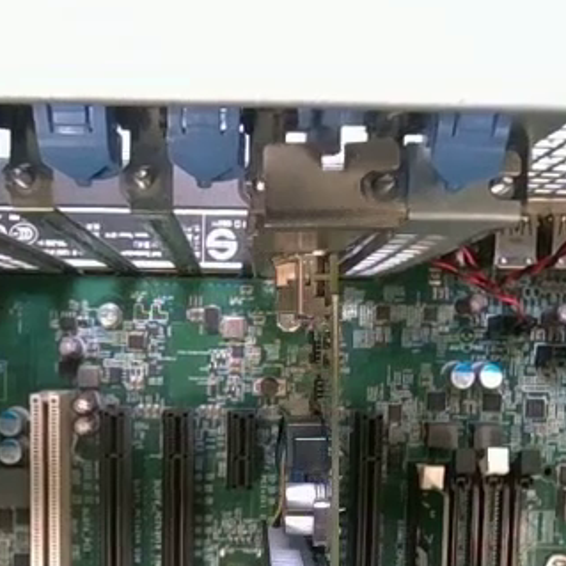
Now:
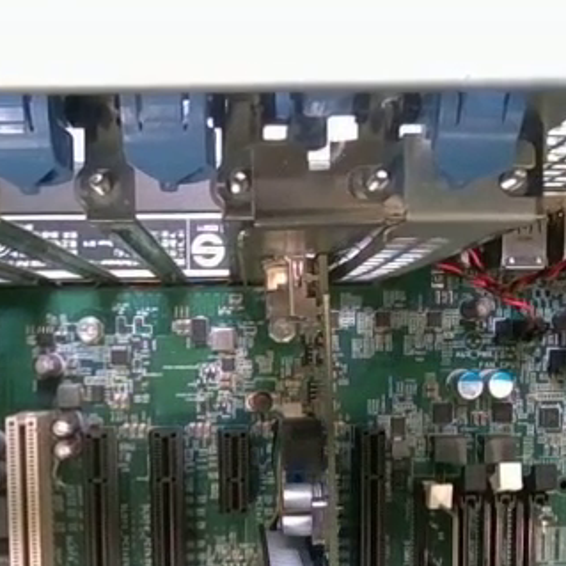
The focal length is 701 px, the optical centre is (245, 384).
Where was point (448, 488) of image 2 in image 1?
[440, 470]
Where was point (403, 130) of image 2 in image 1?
[407, 139]
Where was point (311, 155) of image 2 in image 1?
[325, 159]
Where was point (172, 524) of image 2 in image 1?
[182, 499]
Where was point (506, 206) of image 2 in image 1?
[495, 208]
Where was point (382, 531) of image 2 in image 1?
[377, 510]
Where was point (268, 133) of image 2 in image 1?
[290, 138]
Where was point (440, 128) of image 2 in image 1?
[439, 139]
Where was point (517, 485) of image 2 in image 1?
[504, 469]
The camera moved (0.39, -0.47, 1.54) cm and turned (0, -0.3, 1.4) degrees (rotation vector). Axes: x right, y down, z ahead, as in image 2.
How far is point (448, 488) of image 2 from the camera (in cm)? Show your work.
In image 1: (440, 470)
Lens distortion: small
Corrected for the turn = (440, 470) rotated by (0, 0.3, -1.4) degrees = (446, 465)
Parallax in y = 465 - 488 = -23 px
Pixels from centre = 465 - 384 = 81 px
Depth = (focal length * move down - pixels from centre * move ahead) / parallax = (701 * (-0.47) - 81 * 1.54) / (-23) = (-329.47 - 124.74) / (-23) = -454.21 / (-23) = 19.7 cm
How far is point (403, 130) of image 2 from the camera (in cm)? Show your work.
In image 1: (407, 139)
Lens distortion: small
Corrected for the turn = (407, 139) rotated by (0, 0.3, -1.4) degrees = (405, 135)
Parallax in y = 135 - 130 = 5 px, too small to triangulate
Estimated depth: about 10.1 cm
